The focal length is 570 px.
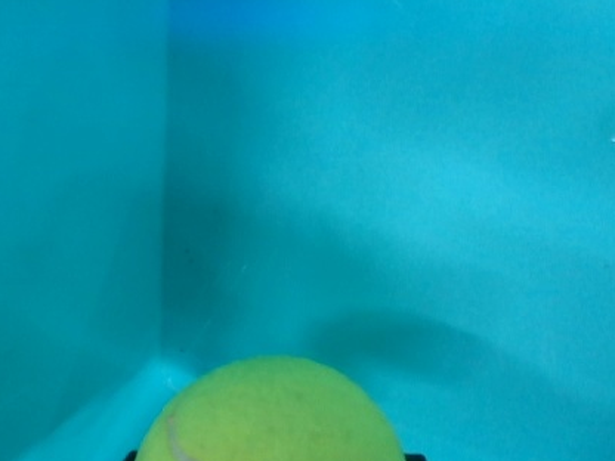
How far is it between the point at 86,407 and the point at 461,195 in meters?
0.129

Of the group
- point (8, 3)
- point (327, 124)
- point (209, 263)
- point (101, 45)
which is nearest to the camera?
point (8, 3)

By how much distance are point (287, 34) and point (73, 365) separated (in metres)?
0.107

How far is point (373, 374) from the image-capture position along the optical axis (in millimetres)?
189

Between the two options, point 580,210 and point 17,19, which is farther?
point 580,210

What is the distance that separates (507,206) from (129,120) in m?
0.097

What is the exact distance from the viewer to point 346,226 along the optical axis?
16.2cm

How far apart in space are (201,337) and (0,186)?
0.106 metres

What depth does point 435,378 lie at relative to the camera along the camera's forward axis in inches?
7.16

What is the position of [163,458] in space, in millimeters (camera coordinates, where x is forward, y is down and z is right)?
(123, 50, -32)

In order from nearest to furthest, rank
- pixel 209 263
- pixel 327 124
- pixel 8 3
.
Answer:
1. pixel 8 3
2. pixel 327 124
3. pixel 209 263

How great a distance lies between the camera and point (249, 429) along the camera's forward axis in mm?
124

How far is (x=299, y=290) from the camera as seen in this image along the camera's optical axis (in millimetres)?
179

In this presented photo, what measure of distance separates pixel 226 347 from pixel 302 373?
0.071 metres

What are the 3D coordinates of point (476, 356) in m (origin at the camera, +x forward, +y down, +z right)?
(0.172, 0.039, 0.052)

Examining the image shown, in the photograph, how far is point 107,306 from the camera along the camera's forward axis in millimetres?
167

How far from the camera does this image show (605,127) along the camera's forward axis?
5.04 inches

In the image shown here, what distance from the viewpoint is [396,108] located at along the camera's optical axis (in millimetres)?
140

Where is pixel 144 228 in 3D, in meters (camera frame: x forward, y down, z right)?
(0.171, 0.000, -0.048)

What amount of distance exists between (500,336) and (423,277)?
30 millimetres

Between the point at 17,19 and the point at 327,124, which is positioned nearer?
the point at 17,19

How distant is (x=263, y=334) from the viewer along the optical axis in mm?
194

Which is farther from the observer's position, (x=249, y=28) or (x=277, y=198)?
(x=277, y=198)
